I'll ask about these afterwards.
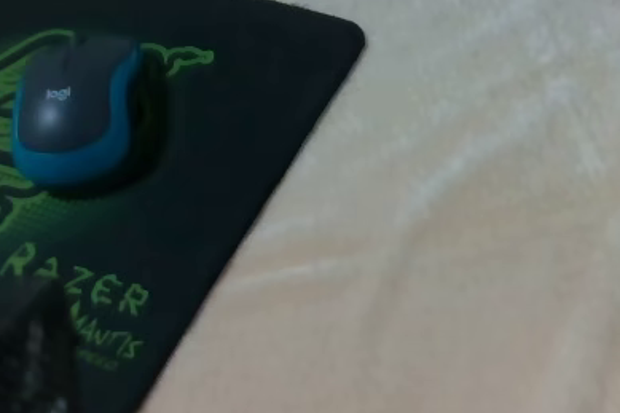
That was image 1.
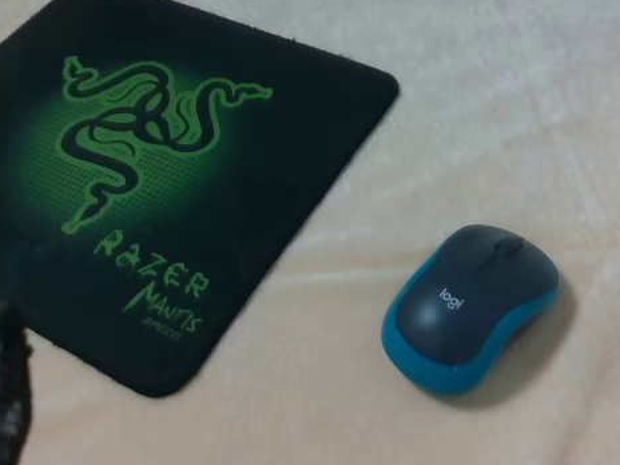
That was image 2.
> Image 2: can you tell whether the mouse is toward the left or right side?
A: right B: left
A
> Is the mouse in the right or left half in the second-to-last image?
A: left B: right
A
